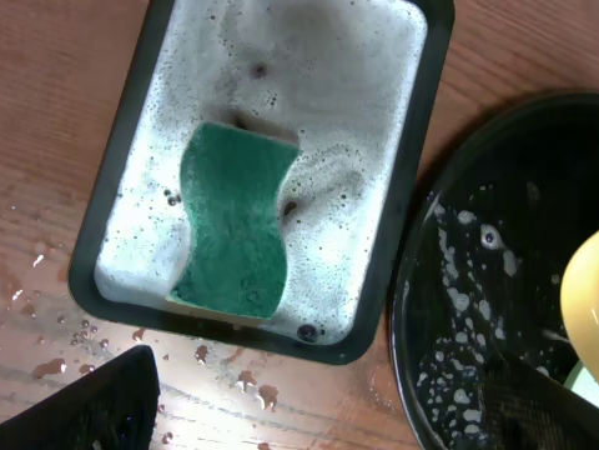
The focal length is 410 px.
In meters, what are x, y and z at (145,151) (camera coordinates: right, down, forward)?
(-0.097, -0.046, 0.262)

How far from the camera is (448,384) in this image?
0.31m

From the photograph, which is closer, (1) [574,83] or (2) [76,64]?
(2) [76,64]

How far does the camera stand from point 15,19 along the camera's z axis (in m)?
0.26

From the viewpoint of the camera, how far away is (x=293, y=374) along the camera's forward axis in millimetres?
294

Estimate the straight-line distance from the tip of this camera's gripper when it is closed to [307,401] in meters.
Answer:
0.22

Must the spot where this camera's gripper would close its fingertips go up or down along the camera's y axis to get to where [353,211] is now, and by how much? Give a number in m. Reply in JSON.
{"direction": "up", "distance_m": 0.043}

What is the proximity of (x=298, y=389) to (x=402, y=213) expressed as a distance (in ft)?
0.49

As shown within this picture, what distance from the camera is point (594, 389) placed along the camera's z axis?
1.078 feet

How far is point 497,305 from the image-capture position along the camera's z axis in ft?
1.03

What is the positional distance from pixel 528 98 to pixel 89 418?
37.5cm

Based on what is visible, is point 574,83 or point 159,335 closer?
point 159,335

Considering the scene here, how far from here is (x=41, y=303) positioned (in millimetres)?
263

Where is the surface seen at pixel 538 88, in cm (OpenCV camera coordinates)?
(20.4, -11.7, 33.3)

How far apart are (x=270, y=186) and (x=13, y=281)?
0.17m

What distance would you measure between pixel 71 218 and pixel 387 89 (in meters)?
0.23

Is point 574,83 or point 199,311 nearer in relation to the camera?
point 199,311

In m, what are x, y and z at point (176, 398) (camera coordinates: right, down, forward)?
(-0.083, 0.118, 0.279)

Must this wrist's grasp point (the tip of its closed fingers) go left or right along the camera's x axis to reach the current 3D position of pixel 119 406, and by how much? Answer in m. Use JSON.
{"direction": "left", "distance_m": 0.039}

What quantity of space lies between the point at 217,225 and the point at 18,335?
143mm

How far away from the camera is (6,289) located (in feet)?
0.85

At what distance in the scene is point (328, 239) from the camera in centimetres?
28.6

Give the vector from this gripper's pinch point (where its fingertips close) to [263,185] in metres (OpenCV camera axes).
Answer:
(-0.026, -0.059, 0.163)

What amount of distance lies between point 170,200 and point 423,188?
18.5 cm

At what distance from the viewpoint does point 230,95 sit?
27.4cm
